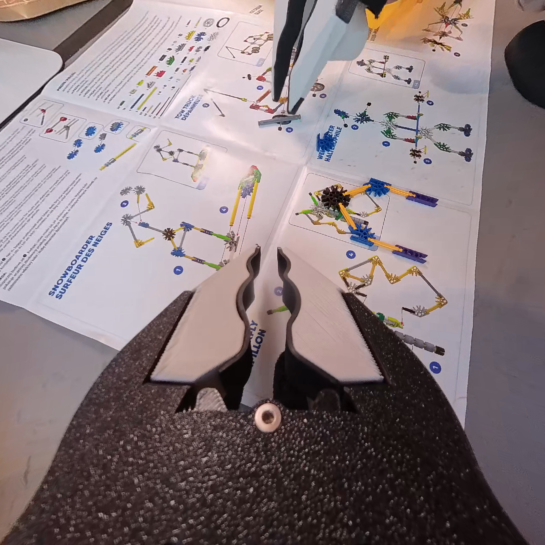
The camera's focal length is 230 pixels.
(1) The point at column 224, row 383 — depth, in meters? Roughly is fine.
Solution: Around 0.07 m.
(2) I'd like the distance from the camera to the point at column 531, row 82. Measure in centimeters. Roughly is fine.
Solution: Somewhere near 22 cm.
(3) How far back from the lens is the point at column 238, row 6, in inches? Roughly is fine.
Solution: It's 11 in away.
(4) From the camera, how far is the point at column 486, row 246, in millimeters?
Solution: Approximately 170 mm.
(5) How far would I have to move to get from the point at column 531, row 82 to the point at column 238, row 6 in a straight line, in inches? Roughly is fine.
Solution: I'd say 13 in.
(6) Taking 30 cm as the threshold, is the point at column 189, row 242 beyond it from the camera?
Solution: Nope.
